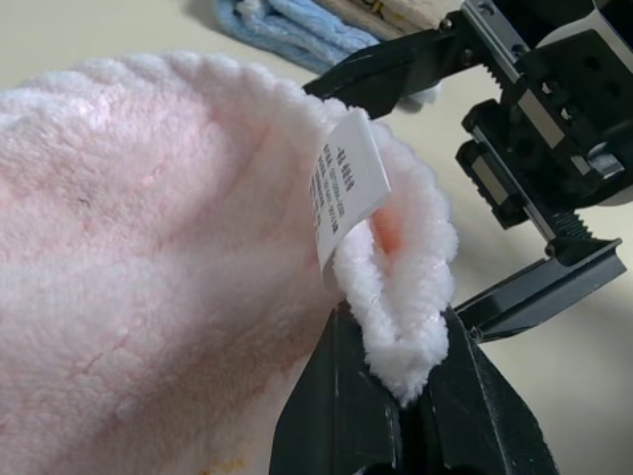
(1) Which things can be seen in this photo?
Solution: A pale pink fluffy cloth with a tag, black gripper parts, and some folded cloths are in view.
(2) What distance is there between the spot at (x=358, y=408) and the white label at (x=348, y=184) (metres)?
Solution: 0.038 metres.
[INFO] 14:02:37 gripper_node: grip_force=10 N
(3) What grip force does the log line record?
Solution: The log line records a grip force of 10 N.
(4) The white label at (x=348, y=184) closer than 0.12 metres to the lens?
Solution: Yep.
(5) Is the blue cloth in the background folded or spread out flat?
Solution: The blue cloth is folded.
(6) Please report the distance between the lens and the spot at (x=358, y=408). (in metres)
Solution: 0.061 metres.
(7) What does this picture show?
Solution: Black gripper fingers pinch the edge of a fluffy pale pink cloth, with another black gripper beside it and folded cloths on a light surface behind.
